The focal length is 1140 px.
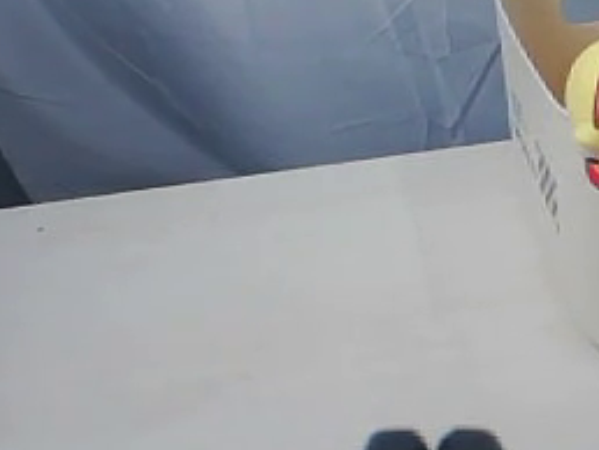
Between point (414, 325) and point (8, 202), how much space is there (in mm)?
630

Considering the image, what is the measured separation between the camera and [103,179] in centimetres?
110.3

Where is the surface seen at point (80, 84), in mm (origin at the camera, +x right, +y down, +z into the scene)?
(-191, -124, 1031)

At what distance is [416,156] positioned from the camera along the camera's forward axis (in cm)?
78.7

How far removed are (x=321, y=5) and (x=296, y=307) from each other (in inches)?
12.91

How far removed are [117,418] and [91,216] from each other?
0.683 feet

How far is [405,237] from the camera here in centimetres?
70.4

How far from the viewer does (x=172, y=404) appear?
0.607 m

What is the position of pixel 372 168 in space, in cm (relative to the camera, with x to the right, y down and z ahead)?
(5.0, -3.9, 78.0)

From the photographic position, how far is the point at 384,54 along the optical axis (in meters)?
0.922

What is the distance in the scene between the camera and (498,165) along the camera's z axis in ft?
2.493

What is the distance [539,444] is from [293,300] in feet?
0.599

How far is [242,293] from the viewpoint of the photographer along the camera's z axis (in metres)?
0.680

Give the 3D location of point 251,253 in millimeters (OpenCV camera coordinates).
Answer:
(-29, 18, 714)

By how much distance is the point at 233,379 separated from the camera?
0.615 metres

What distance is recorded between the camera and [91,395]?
2.041 ft
